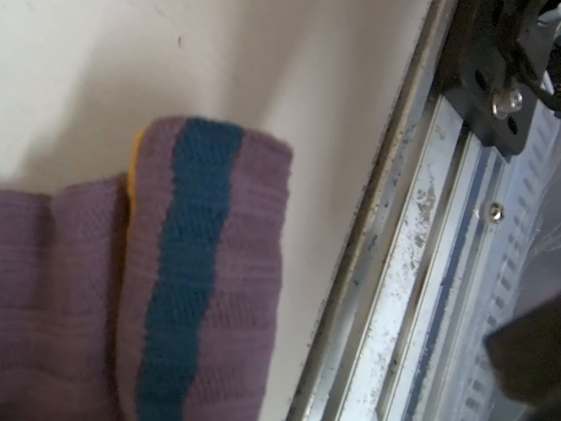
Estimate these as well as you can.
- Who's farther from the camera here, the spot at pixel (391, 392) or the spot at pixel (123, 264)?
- the spot at pixel (391, 392)
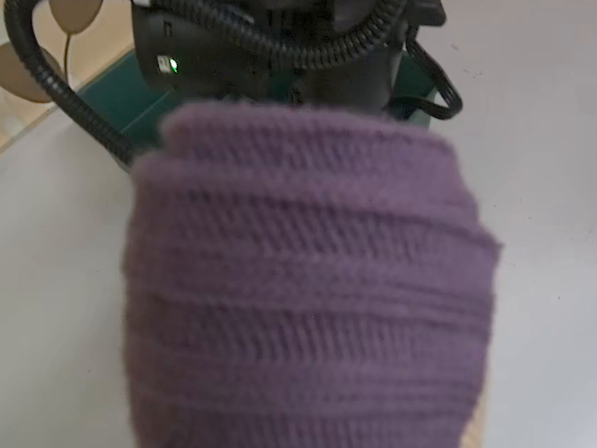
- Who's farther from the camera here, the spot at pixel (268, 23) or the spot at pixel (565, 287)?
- the spot at pixel (565, 287)
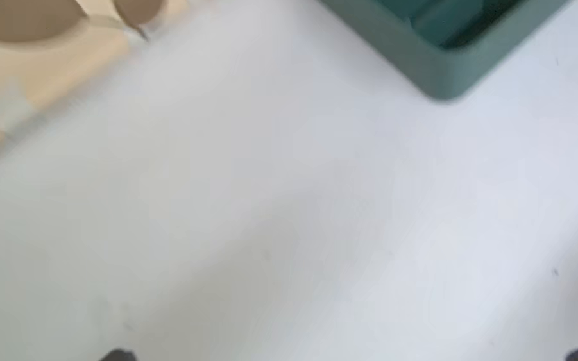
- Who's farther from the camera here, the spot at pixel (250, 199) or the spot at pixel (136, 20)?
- the spot at pixel (136, 20)
